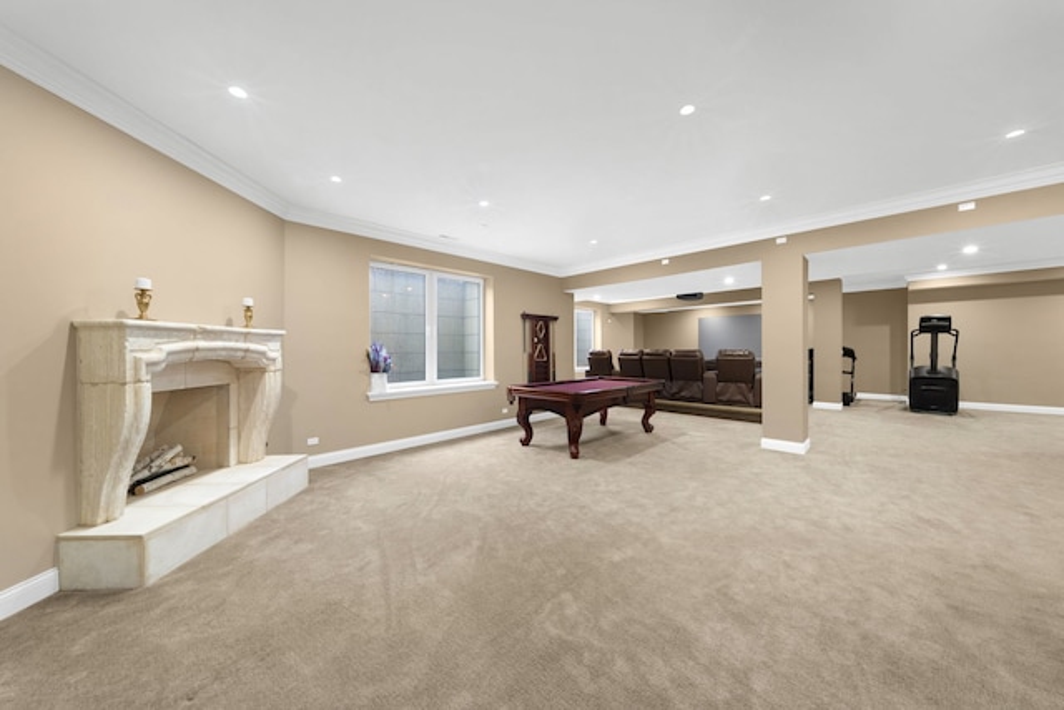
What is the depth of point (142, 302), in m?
2.328
